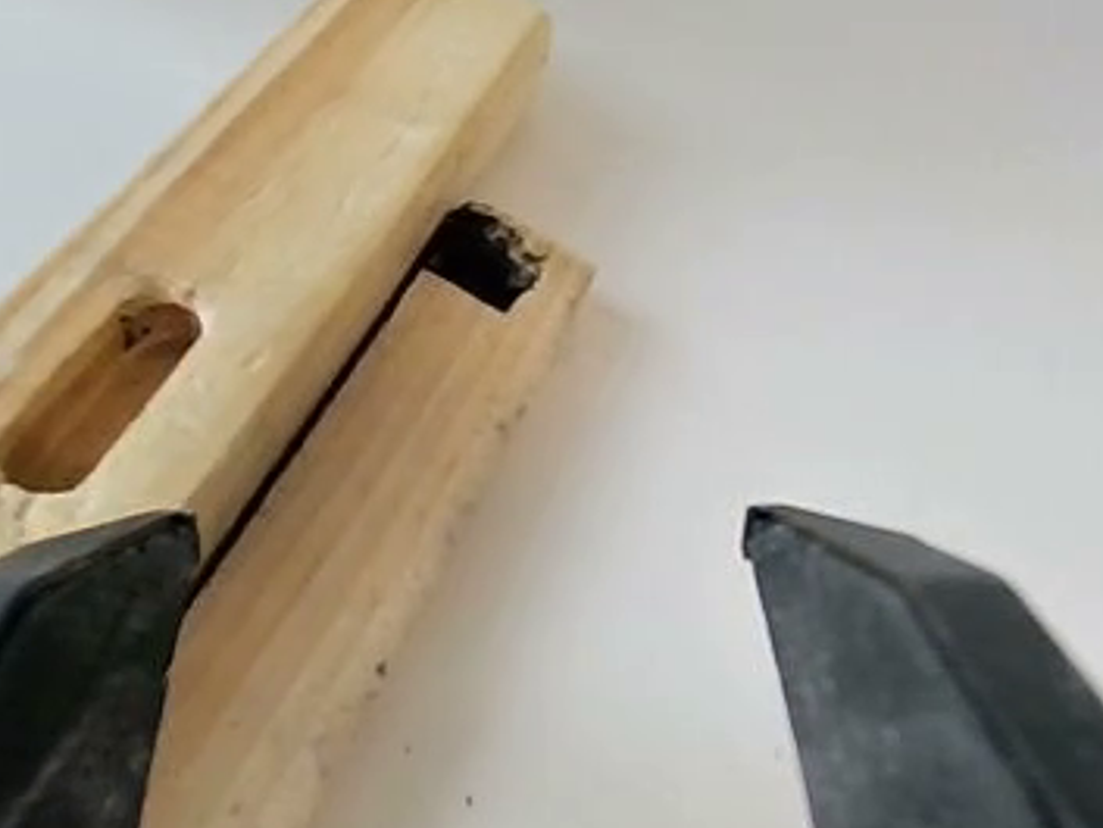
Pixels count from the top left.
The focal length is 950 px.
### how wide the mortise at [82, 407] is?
1.0 centimeters

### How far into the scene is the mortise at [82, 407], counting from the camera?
11.8 centimeters

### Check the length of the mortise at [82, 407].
3.0 centimeters

